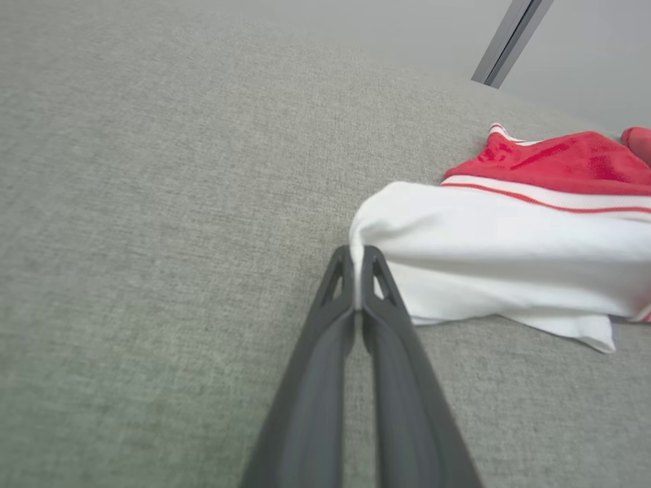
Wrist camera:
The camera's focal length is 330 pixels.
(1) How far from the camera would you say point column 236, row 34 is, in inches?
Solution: 10.1 inches
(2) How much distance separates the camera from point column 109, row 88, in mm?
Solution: 176 millimetres
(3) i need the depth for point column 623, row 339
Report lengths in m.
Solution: 0.134 metres
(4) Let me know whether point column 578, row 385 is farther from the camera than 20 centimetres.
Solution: No
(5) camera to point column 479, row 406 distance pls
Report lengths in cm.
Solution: 10.9 centimetres
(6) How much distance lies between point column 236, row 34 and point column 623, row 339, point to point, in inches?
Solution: 12.3 inches
